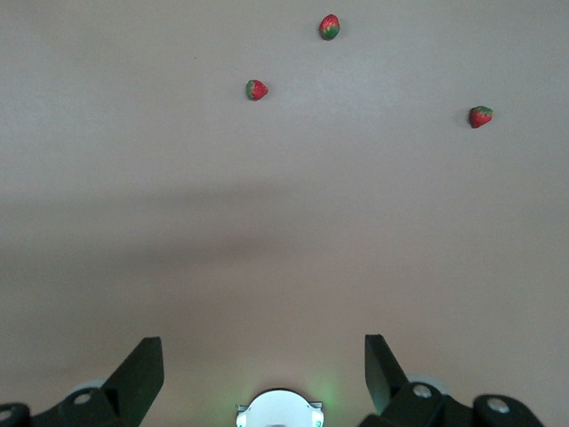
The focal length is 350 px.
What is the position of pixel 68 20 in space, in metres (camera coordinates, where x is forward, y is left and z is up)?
(0.566, 0.363, 0.324)

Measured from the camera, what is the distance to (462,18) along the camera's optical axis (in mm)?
562

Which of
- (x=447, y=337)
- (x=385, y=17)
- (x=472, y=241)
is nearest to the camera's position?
(x=385, y=17)

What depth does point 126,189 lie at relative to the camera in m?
0.635

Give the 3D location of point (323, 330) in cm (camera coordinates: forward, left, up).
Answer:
(70.1, -7.4, -23.6)

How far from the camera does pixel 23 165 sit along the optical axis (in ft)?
2.053

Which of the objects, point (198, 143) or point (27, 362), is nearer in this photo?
point (198, 143)

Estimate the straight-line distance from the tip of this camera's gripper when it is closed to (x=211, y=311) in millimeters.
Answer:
561

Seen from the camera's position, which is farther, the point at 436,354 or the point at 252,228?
the point at 436,354

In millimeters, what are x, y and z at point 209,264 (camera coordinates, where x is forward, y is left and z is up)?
(667, 150, -96)

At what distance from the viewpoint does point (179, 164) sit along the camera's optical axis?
0.624m

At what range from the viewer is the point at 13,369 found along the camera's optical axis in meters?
0.719

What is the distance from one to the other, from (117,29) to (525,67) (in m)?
0.692

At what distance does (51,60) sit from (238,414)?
77.5 centimetres

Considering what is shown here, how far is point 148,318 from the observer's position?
69.3 centimetres

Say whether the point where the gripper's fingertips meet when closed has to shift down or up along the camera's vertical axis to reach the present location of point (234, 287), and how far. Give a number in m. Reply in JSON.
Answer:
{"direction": "down", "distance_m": 0.084}

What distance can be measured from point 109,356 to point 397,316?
603 millimetres

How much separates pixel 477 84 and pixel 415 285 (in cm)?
38.1

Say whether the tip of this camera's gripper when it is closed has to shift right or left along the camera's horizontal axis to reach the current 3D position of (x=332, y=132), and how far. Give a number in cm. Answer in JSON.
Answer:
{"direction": "right", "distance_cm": 9.1}

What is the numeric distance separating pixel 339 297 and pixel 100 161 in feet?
1.699

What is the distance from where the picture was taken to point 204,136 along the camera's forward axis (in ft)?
2.015

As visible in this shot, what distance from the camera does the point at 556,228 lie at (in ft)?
2.115

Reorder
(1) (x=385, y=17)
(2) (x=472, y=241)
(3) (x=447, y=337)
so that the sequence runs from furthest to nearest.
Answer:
(3) (x=447, y=337)
(2) (x=472, y=241)
(1) (x=385, y=17)

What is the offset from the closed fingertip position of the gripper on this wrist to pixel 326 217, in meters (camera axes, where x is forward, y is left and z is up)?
(0.482, -0.086, 0.055)

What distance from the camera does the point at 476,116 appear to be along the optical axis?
589 millimetres

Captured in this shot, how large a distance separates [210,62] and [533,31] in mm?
542

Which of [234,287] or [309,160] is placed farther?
[234,287]
